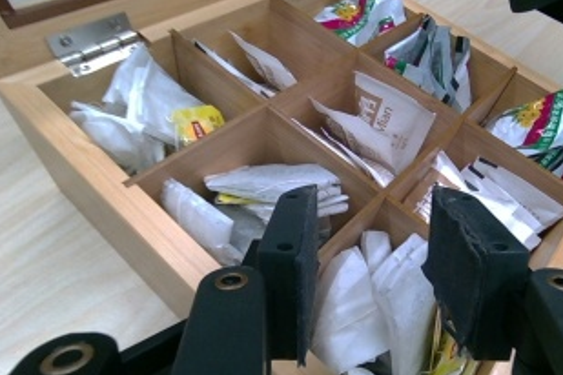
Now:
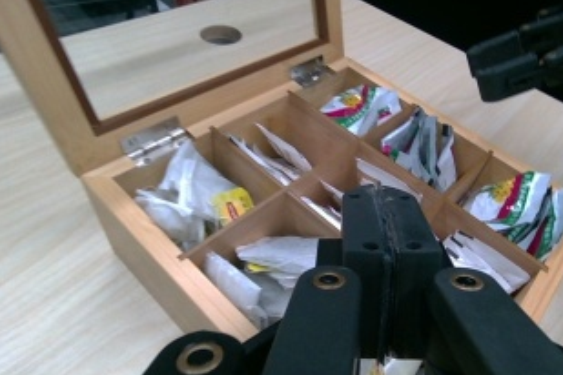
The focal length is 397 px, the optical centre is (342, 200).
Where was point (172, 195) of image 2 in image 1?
[119, 110]
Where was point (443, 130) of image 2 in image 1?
[457, 44]
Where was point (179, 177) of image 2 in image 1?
[128, 88]
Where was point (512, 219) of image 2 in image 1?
[544, 144]
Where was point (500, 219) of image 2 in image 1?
[527, 145]
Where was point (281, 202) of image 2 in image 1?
[261, 121]
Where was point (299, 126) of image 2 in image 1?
[284, 38]
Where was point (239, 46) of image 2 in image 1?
out of view
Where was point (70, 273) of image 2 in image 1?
[4, 216]
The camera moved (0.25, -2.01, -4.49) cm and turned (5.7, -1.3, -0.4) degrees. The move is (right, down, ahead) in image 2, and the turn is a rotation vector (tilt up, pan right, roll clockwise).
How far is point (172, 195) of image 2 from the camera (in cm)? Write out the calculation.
In image 1: (119, 110)
Lens distortion: small
Without the rotation = (119, 110) rotated by (-5.7, 1.3, 0.4) degrees = (135, 150)
Shift in y = 150 - 195 = -45 px
Pixels from centre = 150 - 200 = -50 px
Depth = (focal length · move down - pixels from centre · move ahead) / shift = (397 · (-2.01) - (-50) · (-4.49)) / (-45) = (-797.97 - 224.5) / (-45) = -1022.47 / (-45) = 22.7 cm
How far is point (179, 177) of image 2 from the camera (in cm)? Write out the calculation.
In image 1: (128, 88)
Lens distortion: small
Without the rotation = (128, 88) rotated by (-5.7, 1.3, 0.4) degrees = (145, 129)
Shift in y = 129 - 177 = -48 px
Pixels from centre = 129 - 200 = -71 px
Depth = (focal length · move down - pixels from centre · move ahead) / shift = (397 · (-2.01) - (-71) · (-4.49)) / (-48) = (-797.97 - 318.79) / (-48) = -1116.76 / (-48) = 23.3 cm
